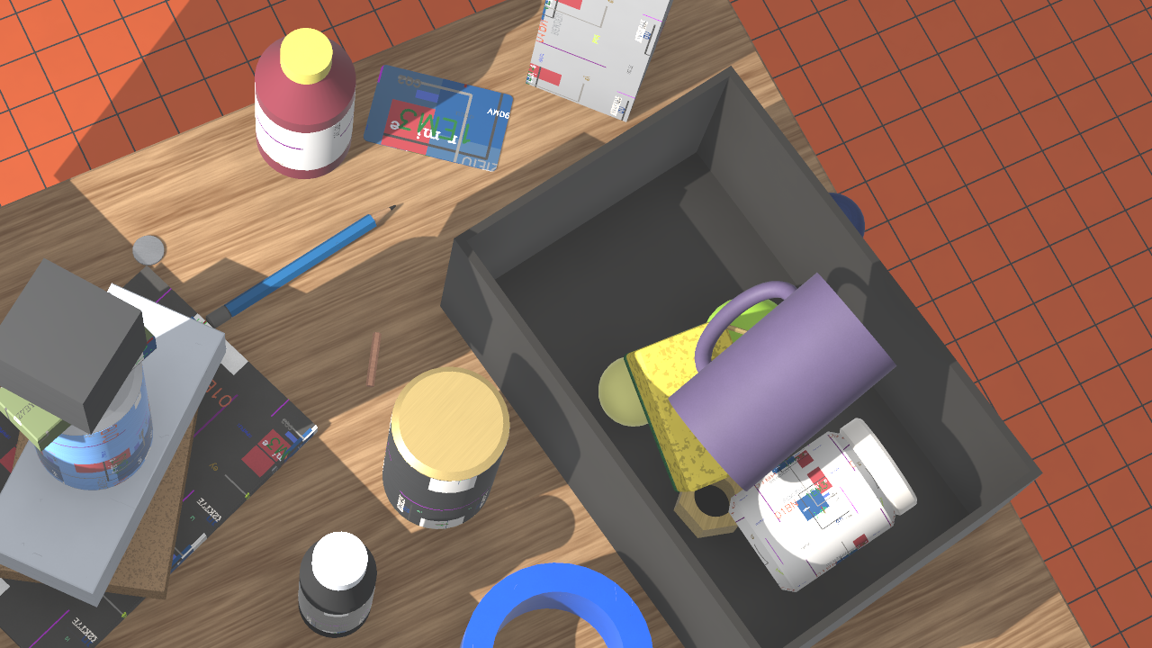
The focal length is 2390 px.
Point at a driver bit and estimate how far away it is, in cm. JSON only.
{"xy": [373, 359], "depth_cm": 145.2}
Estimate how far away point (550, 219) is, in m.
1.437
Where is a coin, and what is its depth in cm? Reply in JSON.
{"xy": [148, 250], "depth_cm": 146.0}
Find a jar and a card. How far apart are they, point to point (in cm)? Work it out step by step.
Jar: pixel (823, 505), depth ≈ 137.0 cm
Card: pixel (438, 118), depth ≈ 151.2 cm
Offset in the image plane ≈ 32.7 cm
Depth offset = 151.2 − 137.0 = 14.2 cm
Distance = √(offset in the image plane² + depth offset²) = √(32.7² + 14.2²) = 35.7 cm
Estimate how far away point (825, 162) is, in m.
2.481
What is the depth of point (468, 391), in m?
1.330
